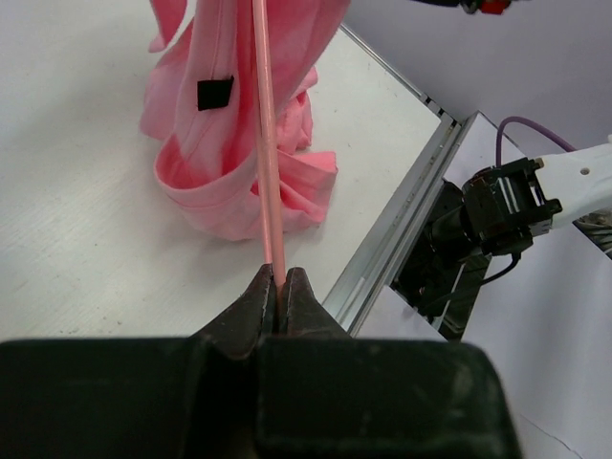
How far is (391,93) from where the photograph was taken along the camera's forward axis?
57.5 centimetres

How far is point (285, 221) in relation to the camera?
0.38 m

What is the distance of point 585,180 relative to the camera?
1.115 ft

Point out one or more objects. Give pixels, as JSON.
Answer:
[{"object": "hanger", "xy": [266, 143]}]

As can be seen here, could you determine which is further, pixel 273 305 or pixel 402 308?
pixel 402 308

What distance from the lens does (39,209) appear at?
1.050 ft

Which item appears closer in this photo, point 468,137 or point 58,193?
point 58,193

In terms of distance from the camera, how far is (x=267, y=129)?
124 mm

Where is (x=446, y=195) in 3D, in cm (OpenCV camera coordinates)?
(20.7, -5.3, 52.7)

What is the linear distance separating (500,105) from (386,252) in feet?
1.19

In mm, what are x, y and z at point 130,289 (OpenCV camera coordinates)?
(-147, 49, 326)

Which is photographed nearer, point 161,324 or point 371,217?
point 161,324

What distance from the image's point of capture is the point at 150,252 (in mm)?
344

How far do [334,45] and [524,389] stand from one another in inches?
21.24

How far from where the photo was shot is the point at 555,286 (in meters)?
0.56

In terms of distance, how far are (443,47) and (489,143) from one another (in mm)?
174

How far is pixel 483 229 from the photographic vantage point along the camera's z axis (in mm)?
382

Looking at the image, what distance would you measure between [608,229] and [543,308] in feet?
0.73
